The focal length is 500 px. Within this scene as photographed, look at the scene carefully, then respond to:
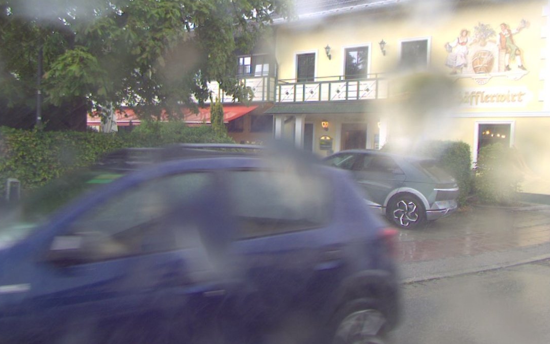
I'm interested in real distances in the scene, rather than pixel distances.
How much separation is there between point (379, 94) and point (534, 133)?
5.01 metres

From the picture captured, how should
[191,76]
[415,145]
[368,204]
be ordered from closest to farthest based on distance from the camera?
[368,204] → [191,76] → [415,145]

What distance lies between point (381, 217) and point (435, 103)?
15.8 meters

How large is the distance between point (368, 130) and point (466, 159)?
3.73m

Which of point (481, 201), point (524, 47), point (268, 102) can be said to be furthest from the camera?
point (268, 102)

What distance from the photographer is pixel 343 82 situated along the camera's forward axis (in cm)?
1902

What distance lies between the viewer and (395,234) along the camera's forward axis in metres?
3.72

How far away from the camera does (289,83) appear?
20.3 m

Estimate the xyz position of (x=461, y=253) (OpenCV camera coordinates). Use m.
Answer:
(3.12, 1.33, 8.87)

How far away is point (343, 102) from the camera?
19.0 metres

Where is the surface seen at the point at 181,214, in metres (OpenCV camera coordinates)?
(-0.52, 0.22, 2.72)

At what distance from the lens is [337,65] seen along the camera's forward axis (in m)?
20.6

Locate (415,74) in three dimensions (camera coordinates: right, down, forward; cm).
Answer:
(475, -321, 1776)

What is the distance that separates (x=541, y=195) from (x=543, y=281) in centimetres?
261

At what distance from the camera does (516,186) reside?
56.6 feet

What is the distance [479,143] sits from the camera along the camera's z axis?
15.9 m

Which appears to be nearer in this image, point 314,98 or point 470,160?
point 470,160

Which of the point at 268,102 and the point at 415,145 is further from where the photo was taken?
the point at 268,102

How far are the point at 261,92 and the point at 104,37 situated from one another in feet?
48.6

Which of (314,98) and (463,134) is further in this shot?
(314,98)

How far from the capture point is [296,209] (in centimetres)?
321

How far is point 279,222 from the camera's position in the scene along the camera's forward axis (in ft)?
10.9

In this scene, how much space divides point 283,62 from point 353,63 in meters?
3.36
